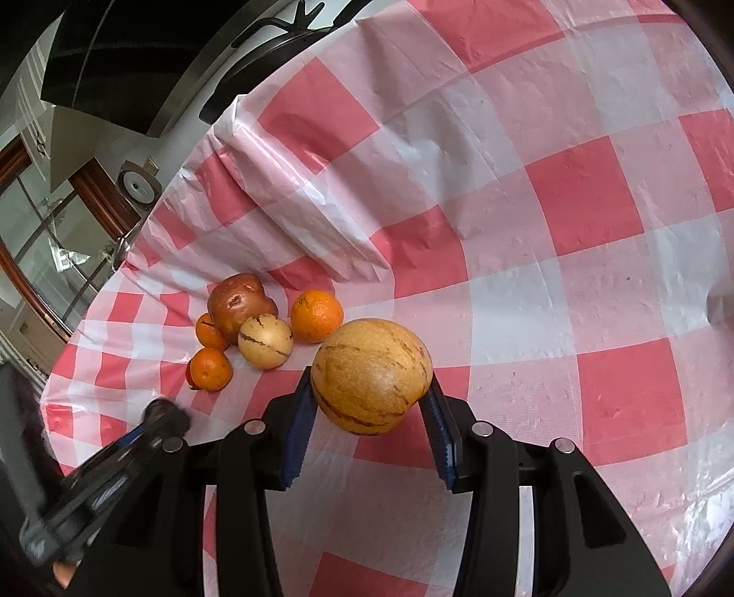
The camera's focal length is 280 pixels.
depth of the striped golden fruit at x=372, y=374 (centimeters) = 9.3
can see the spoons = No
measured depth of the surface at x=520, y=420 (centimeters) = 10.6
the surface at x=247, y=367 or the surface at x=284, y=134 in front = surface at x=284, y=134
